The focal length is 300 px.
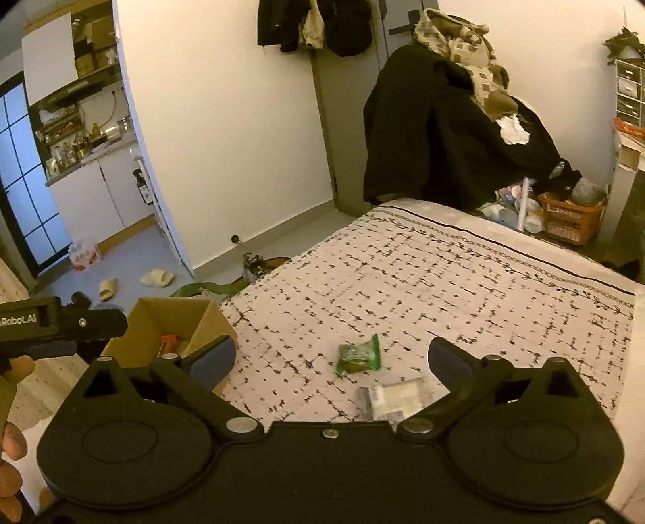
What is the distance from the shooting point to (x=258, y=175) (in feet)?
4.636

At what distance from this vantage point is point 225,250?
4.724ft

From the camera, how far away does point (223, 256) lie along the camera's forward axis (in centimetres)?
142.0

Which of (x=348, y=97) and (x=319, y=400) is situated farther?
(x=348, y=97)

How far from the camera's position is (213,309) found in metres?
0.354

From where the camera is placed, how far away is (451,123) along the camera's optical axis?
53.1cm

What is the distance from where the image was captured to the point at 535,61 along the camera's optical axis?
1.912 feet

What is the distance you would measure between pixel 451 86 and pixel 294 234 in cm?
120.4

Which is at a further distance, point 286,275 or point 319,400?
point 286,275

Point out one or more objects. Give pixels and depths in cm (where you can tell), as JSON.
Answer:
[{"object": "clear packet", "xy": [393, 397]}, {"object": "green packet", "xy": [359, 355], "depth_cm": 34.5}, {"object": "box", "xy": [169, 319], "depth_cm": 40.5}]

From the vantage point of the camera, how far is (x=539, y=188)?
0.580 metres

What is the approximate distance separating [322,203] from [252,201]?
0.438 metres

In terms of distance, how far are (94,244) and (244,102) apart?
5.491ft

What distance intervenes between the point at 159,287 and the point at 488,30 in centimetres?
171.0

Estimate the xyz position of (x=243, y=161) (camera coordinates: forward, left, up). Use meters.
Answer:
(1.335, 0.417, 0.494)

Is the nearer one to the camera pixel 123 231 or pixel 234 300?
pixel 234 300

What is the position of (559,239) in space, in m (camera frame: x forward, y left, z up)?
(0.479, -0.461, 0.053)

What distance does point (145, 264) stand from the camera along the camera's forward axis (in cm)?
162.3
